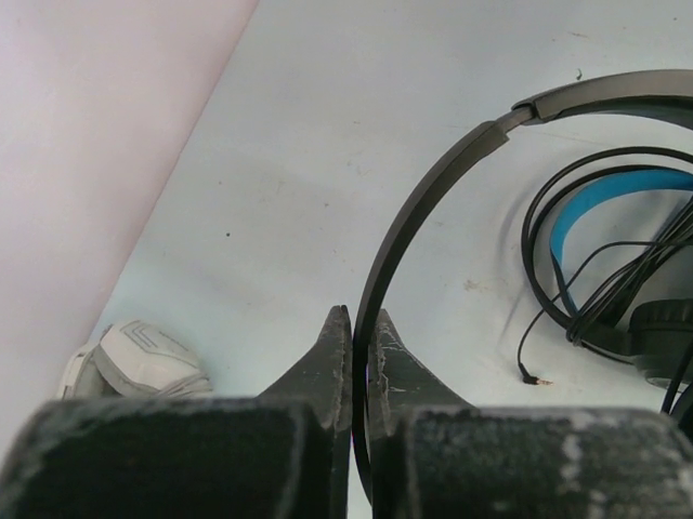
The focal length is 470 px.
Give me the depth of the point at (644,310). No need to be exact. About 32cm from the camera.
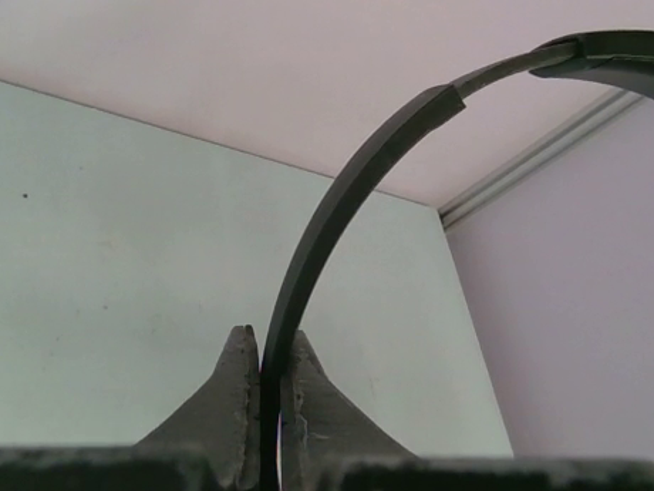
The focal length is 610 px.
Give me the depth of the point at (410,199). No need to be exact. About 102cm from the camera.
